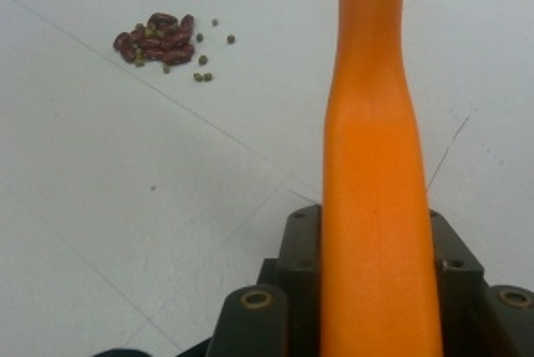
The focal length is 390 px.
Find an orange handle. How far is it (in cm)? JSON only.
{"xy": [382, 356], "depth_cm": 7.0}
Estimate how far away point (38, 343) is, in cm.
15.7
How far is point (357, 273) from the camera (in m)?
0.078
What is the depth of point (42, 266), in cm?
17.3
